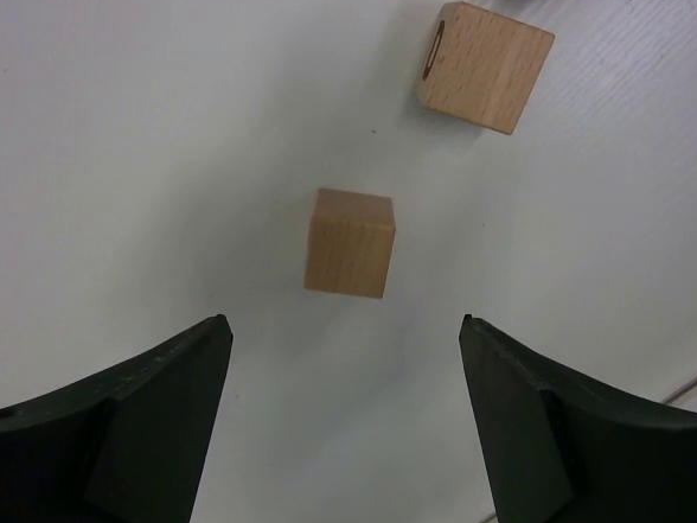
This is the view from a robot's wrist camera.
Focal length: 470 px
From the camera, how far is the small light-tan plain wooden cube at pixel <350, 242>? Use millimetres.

Around 160mm

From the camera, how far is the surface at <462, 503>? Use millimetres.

Around 268mm

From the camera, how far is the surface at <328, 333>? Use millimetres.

Around 214mm

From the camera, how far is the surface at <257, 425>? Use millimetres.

Around 244mm

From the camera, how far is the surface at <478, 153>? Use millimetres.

Around 172mm

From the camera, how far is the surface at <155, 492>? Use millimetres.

Around 97mm

